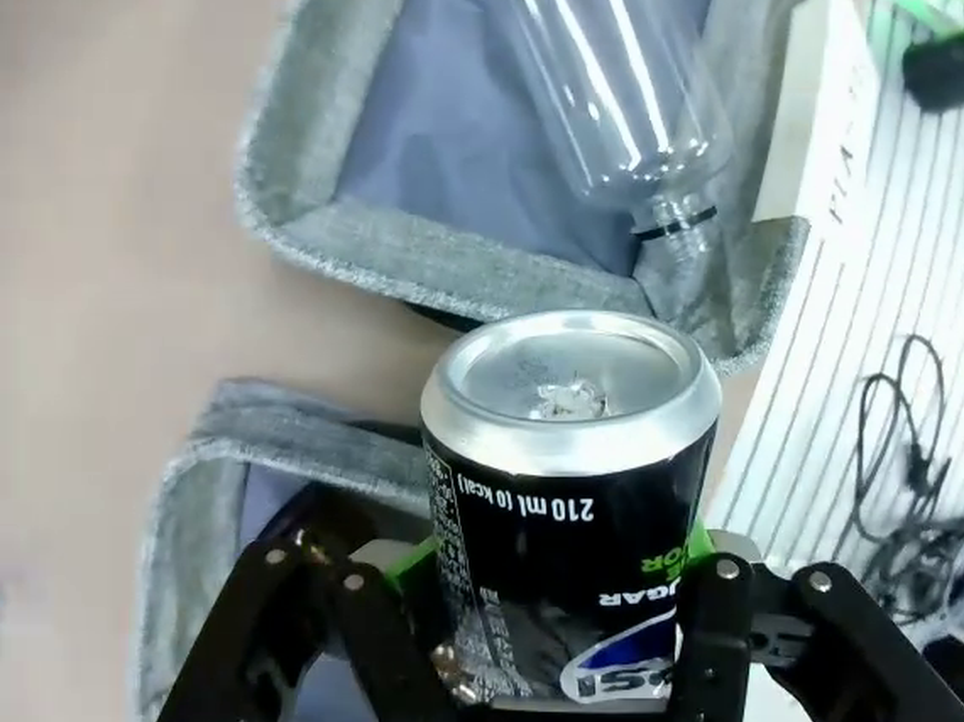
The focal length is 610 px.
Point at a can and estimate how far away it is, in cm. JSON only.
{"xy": [569, 421], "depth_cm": 9.7}
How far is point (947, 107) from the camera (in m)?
0.43
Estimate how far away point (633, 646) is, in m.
0.11
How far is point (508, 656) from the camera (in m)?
0.11
